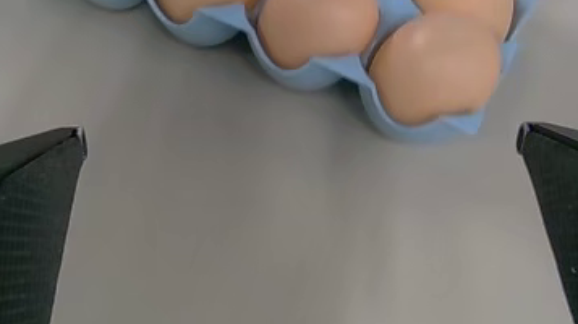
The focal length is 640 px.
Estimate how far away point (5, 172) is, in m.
0.075
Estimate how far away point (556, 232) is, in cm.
9.4
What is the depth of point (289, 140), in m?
0.242
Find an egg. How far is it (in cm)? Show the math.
Position in the image: (436, 67)
Endpoints: (372, 80), (499, 51)
Span in the image = sqrt((499 - 372)^2 + (80 - 51)^2) = 130 px
Real span ≈ 4.7 cm
Depth = focal length * real span / span in the image = 640 * 4.7 / 130 = 23.1 cm
